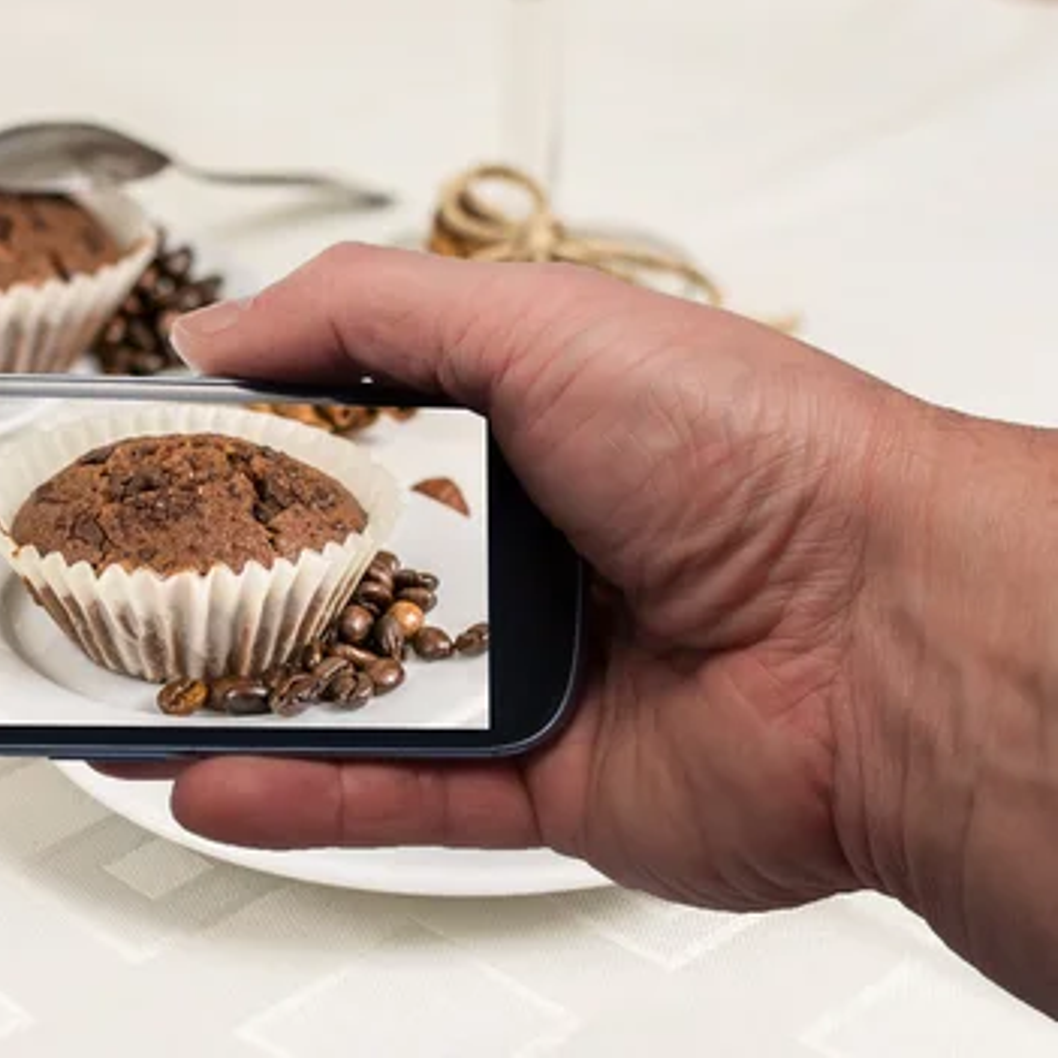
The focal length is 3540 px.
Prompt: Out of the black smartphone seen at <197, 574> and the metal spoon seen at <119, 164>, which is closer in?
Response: That would be the black smartphone.

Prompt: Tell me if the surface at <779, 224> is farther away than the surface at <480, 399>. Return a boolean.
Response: True

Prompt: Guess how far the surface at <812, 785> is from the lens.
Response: 0.621 m or so.

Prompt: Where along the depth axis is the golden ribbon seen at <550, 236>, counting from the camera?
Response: Roughly 0.832 m from the viewpoint.

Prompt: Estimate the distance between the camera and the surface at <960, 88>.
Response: The depth is 0.935 m.

